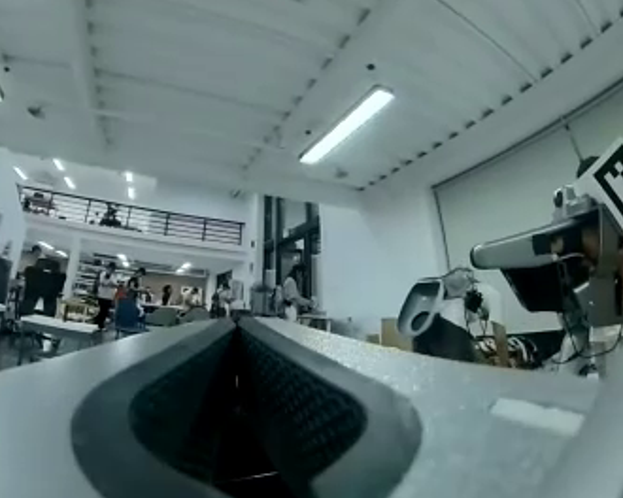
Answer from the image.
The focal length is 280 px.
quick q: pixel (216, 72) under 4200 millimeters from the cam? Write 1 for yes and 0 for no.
1

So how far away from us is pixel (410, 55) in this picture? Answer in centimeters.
Around 191.2 centimeters

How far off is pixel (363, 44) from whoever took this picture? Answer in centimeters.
Around 163.9 centimeters

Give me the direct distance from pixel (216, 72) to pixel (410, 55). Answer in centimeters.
Around 157.4 centimeters

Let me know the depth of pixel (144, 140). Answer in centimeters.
Around 270.8 centimeters

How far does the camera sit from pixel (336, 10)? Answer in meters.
Around 1.456 meters

